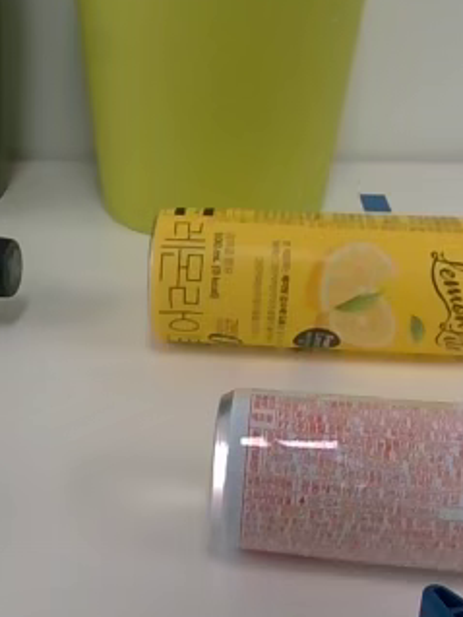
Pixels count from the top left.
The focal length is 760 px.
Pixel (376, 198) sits 23.2 in from the camera.
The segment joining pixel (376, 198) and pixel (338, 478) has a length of 15.4 in.
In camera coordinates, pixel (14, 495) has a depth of 10.7 in.
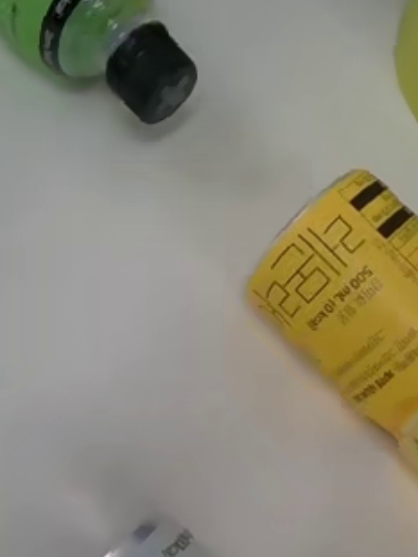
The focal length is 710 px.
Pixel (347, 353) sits 9.7 in from the camera.
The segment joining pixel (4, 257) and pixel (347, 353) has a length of 5.3 in.
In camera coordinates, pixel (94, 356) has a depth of 10.3 in.
